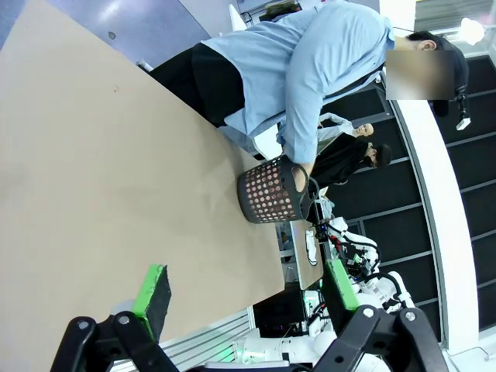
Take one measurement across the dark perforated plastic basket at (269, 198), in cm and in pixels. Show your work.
Actual span ≈ 20.7 cm
Edge pixels: (267, 161), (280, 221)
Span in pixels = √((280 − 267)² + (221 − 161)²) = 61 px
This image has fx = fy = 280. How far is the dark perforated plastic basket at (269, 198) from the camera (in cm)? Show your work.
Depth = focal length × actual span ÷ span in pixels = 280 × 20.7 ÷ 61 = 95.0 cm
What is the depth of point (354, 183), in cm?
503.3
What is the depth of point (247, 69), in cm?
80.8
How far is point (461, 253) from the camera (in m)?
3.600
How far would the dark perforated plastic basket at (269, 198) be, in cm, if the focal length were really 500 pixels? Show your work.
Depth = focal length × actual span ÷ span in pixels = 500 × 20.7 ÷ 61 = 169.7 cm
